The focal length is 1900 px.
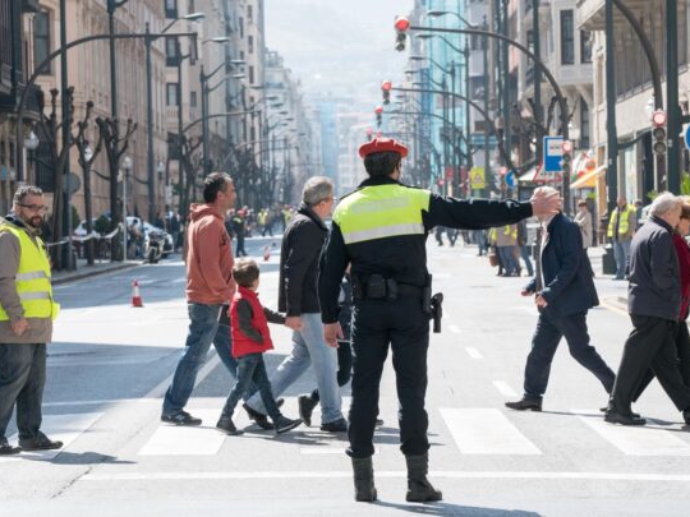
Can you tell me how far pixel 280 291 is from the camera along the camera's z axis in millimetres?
12875

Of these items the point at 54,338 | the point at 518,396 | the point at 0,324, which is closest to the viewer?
the point at 0,324

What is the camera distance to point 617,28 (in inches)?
2478

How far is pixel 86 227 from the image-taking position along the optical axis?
202 ft

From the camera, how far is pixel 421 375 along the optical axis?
969cm

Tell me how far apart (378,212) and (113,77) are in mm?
52439

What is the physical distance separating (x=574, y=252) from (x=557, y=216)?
37 centimetres

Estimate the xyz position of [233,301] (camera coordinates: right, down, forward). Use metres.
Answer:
(-0.77, 0.30, 13.08)

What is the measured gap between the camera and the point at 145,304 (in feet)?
109

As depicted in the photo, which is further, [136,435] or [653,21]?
[653,21]

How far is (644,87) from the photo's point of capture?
189 ft

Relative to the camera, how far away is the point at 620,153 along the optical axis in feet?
212

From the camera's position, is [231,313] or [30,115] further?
[30,115]

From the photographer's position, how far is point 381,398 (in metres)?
15.1

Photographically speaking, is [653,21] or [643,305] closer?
[643,305]

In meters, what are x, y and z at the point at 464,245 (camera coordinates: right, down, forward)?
(5.01, -0.54, 79.50)

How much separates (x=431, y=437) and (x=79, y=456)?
2340 millimetres

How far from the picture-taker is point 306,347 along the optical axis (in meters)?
13.3

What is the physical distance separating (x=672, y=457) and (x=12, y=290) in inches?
169

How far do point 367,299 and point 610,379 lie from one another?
5.00 metres

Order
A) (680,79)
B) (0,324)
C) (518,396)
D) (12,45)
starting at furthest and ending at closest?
(12,45)
(680,79)
(518,396)
(0,324)

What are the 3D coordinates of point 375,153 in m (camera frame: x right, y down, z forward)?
(0.15, -0.54, 9.75)

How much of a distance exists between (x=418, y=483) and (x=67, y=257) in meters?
43.6
